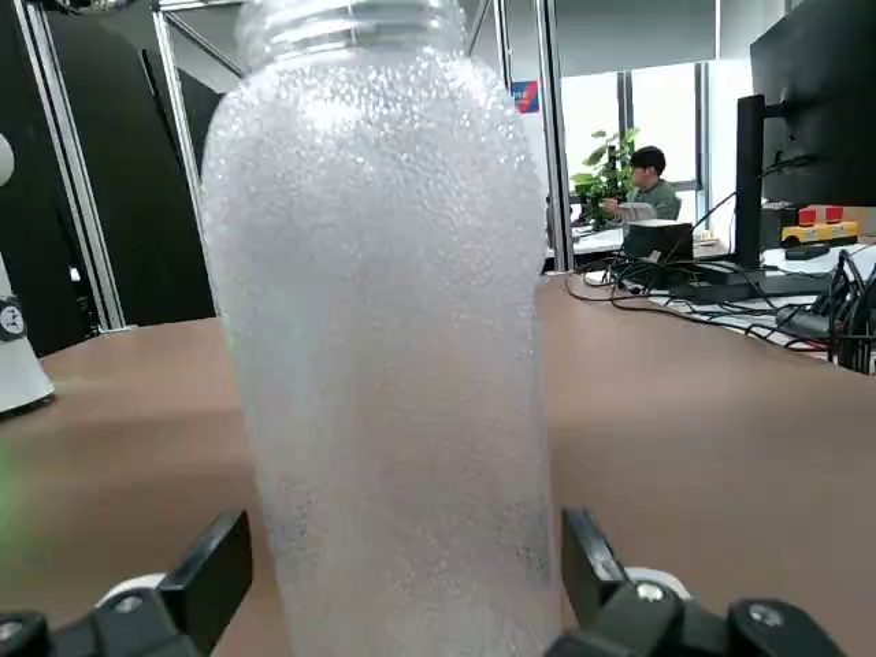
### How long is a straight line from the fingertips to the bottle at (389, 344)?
67 mm

